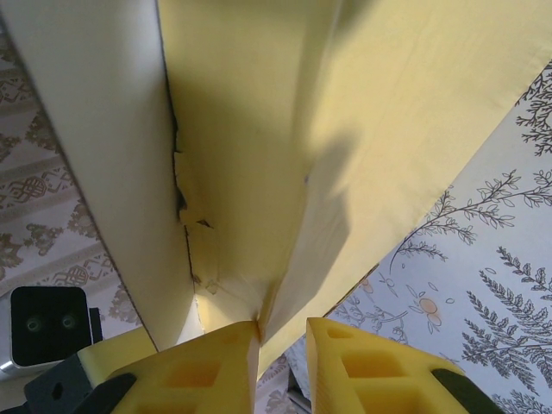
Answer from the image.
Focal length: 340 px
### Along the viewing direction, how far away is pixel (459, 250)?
Around 183 mm.

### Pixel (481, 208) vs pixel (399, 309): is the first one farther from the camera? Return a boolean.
False

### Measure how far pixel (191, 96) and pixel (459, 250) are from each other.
Around 171 mm.

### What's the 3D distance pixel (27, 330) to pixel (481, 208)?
Around 238 mm.

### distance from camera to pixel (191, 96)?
Around 66 mm.

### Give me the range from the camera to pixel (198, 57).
Around 60 mm.

